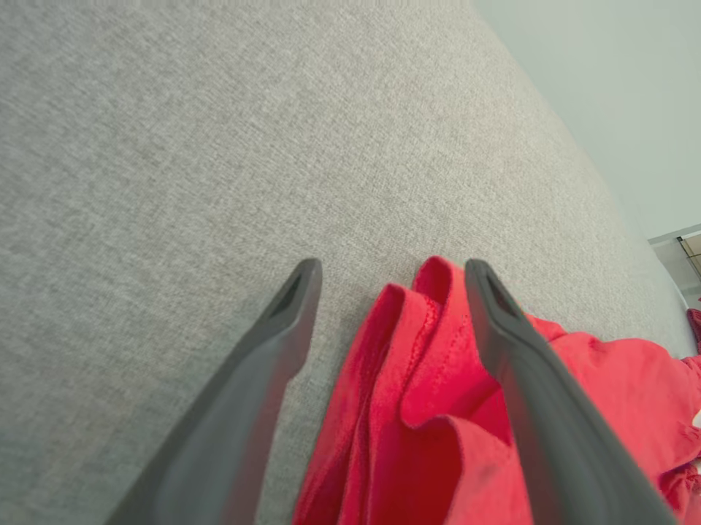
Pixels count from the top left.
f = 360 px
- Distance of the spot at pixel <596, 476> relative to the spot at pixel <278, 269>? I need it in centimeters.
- Around 10.0 centimeters
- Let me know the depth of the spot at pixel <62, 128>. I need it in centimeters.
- Around 10.0 centimeters
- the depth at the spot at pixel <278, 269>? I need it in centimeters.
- Around 12.3 centimeters
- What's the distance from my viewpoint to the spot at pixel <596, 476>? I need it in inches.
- Around 2.1 inches
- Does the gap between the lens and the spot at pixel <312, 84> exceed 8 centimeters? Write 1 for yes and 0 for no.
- 1
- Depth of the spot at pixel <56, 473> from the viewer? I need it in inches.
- Around 3.7 inches
